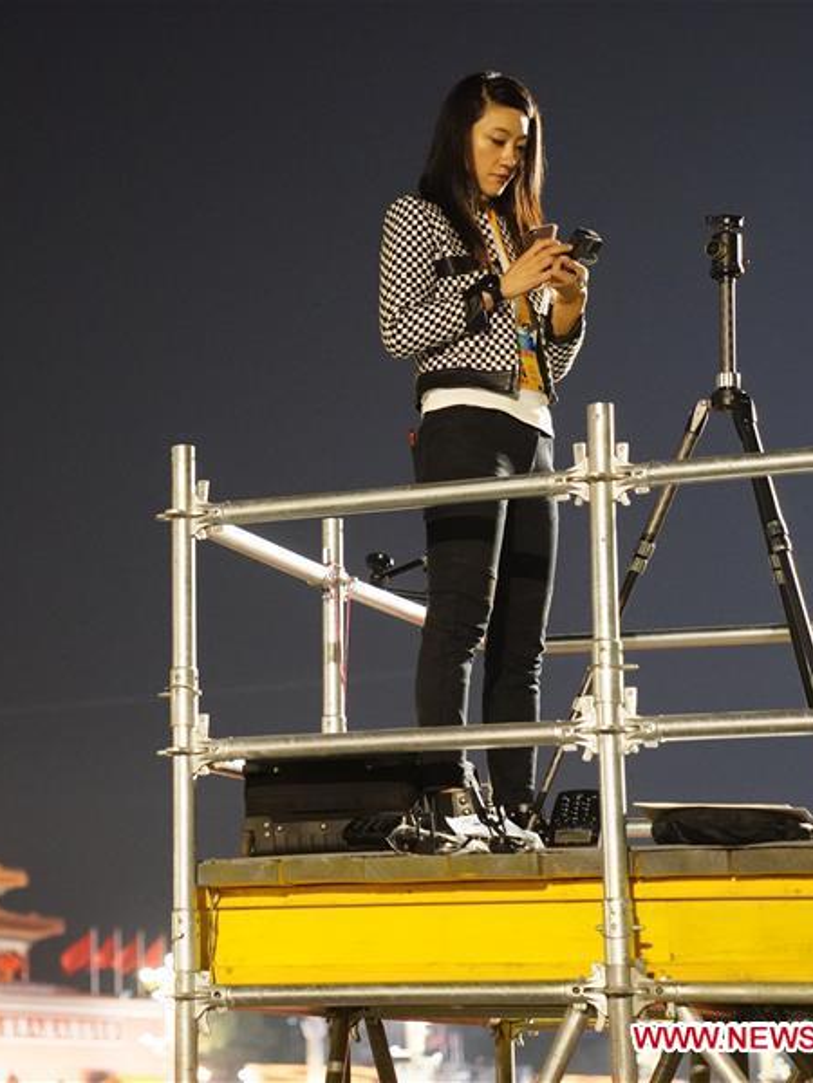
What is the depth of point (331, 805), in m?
3.238
